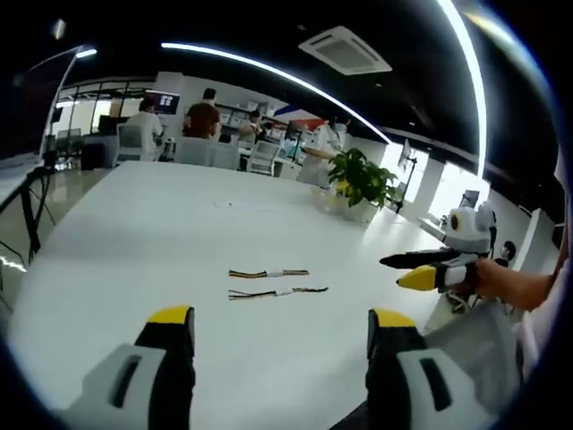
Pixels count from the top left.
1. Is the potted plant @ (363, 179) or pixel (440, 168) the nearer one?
The potted plant @ (363, 179).
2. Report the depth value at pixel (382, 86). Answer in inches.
106.5in.
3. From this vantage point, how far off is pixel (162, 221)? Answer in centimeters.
37.3cm.
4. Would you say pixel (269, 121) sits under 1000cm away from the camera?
Yes.
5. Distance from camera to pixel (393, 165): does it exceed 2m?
Yes.
